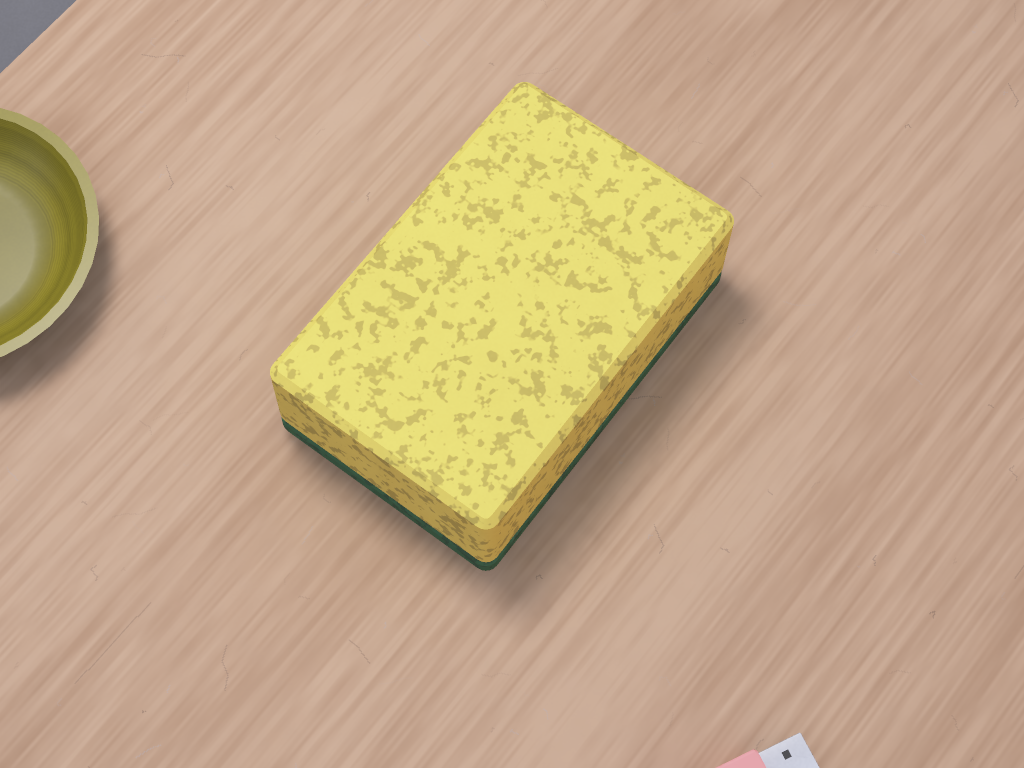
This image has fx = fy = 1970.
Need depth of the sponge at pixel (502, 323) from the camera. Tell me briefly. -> 479 mm.
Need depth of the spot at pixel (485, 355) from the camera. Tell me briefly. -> 475 mm.
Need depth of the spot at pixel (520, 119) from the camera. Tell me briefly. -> 501 mm.
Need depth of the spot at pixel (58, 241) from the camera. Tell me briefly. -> 519 mm.
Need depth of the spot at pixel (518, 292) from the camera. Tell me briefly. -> 482 mm.
